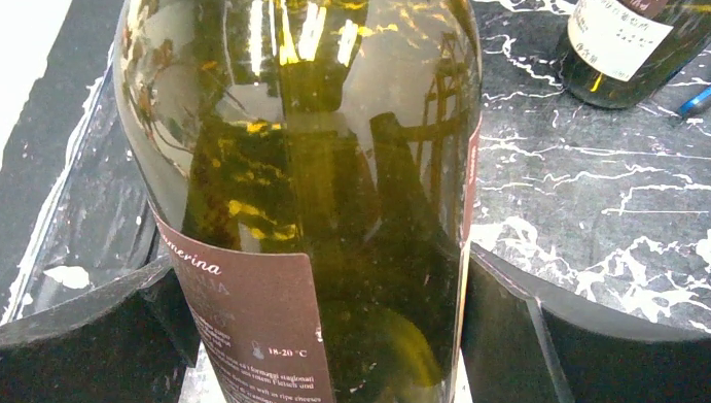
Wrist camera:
Q1. What is the distance between the camera and the point at (502,207)?
A1. Looks like 0.286 meters.

Q2. Estimate the true distance between the wine bottle at (311,142) and the point at (273,331).
A2. 0.039 meters

Q3. Which is nearer to the camera, would you say: the wine bottle at (311,142) or the point at (564,280)?
A3. The wine bottle at (311,142), it seems.

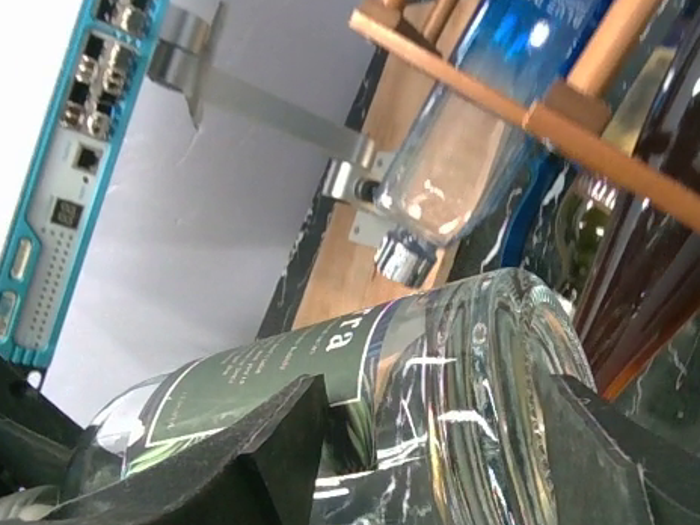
Q4. What is the distance between the camera and the blue bottle at (533,24)?
A4. Looks like 0.333 meters.

Q5. Estimate the true distance between the wine bottle at (406,386) and the blue bottle at (533,24).
A5. 0.255 meters

Q6. Which is nearer to the camera, would you say: the point at (178,383) or the wine bottle at (406,386)?
A6. The wine bottle at (406,386), it seems.

